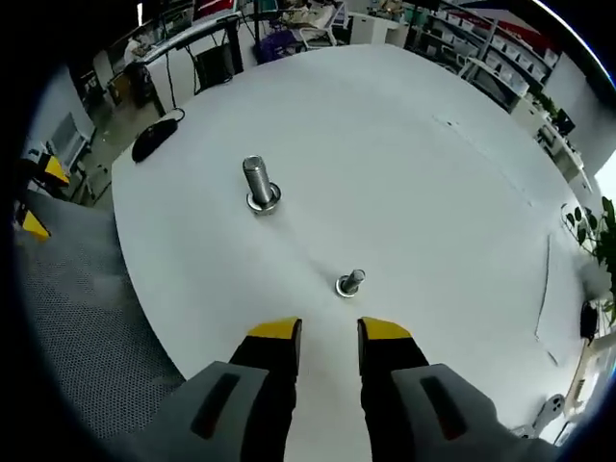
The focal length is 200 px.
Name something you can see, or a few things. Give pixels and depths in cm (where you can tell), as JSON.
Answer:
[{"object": "large threaded stud", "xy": [257, 180], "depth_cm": 16.9}, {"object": "black mouse", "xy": [155, 138]}, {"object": "white table", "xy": [404, 173], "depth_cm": 24.8}, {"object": "metal washer", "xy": [262, 203], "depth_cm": 19.9}, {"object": "small bolt", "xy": [350, 282]}]

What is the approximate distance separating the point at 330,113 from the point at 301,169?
13.8cm

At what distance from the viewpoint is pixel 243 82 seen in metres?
0.359

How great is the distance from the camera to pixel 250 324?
0.167 m

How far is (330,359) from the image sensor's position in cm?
15.7

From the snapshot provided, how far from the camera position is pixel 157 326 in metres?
0.153

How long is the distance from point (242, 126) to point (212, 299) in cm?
25.9

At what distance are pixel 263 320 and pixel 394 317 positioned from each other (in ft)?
0.406

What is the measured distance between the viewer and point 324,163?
24.8cm

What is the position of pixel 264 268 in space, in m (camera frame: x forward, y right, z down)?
(0.190, -0.054, 0.037)

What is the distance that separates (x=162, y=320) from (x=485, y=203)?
464 millimetres

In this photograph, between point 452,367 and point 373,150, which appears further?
point 373,150

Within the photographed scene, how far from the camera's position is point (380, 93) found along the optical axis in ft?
1.131

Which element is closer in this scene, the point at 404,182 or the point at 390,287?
the point at 390,287

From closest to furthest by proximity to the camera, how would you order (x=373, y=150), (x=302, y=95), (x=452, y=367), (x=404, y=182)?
(x=452, y=367) → (x=404, y=182) → (x=373, y=150) → (x=302, y=95)

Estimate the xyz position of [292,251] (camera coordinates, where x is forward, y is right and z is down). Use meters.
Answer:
(0.199, -0.027, 0.021)

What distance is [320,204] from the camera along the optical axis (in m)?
0.222

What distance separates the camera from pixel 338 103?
313 mm
